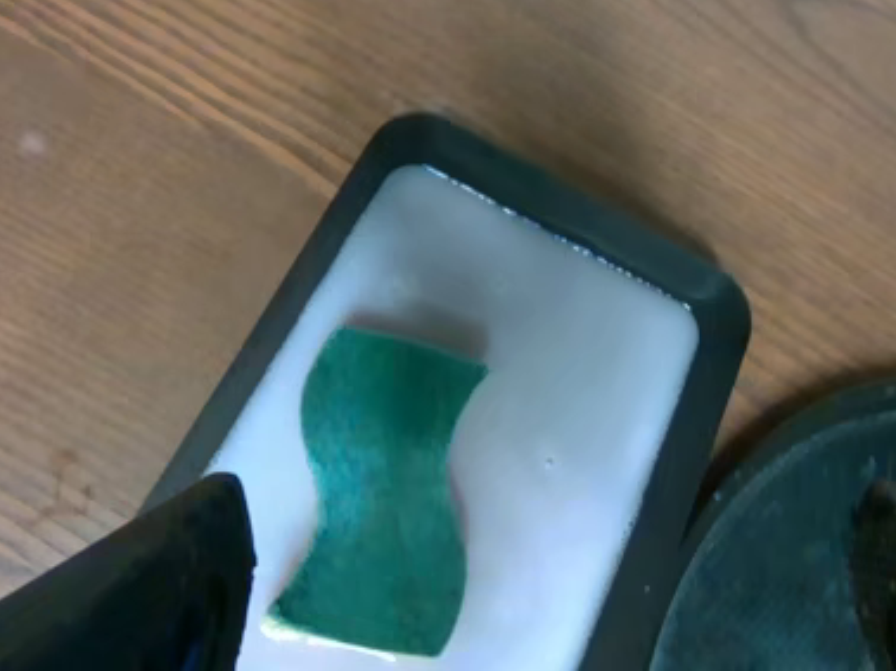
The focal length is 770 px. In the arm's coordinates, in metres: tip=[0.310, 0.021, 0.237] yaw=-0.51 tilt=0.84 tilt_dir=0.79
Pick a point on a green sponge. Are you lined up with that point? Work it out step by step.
Green sponge: at (373, 591)
Where the gripper would land, going straight down: (382, 520)
Offset right in the image ~ -0.002 m
Offset up in the image ~ -0.024 m
Image right, in the arm's axes = (cos(yaw), sin(yaw)) = (cos(-0.51), sin(-0.51)) = (0.873, -0.488)
Image up, in the arm's axes = (-sin(yaw), cos(yaw)) = (0.488, 0.873)
Move = offset right * image right + offset up * image up = -0.002 * (0.873, -0.488) + (-0.024) * (0.488, 0.873) = (-0.013, -0.020) m
Goal = tip + move = (0.310, 0.021) + (-0.013, -0.020) = (0.297, 0.001) m
Distance to move = sqrt((-0.013)**2 + (-0.020)**2) = 0.024 m
Lined up (within 0.02 m)? 0.024 >= 0.02, so no
